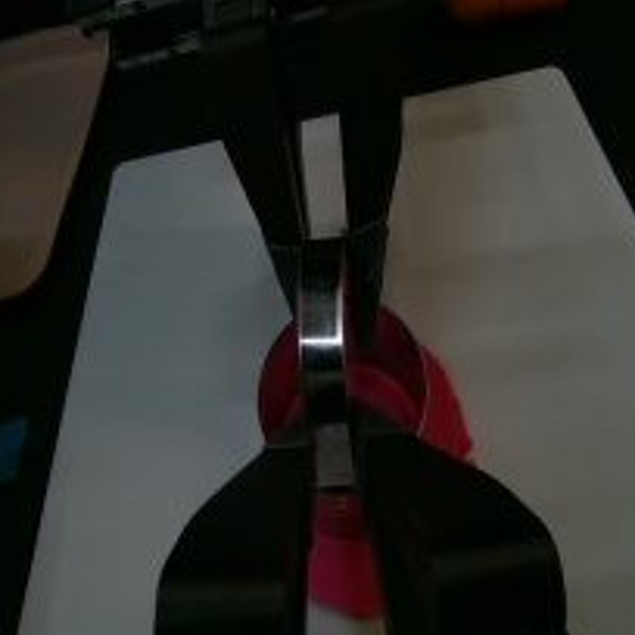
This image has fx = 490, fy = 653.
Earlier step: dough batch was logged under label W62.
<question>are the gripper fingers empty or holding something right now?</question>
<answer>holding something</answer>
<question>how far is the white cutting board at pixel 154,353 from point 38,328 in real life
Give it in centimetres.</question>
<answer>7.0</answer>
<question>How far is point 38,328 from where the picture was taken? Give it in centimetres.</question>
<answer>25.1</answer>
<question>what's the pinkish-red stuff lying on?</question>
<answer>the white board</answer>
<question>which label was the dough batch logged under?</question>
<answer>The dough batch was logged under label W62.</answer>
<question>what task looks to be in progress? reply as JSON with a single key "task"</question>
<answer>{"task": "cutting dough with a round metal cutter"}</answer>
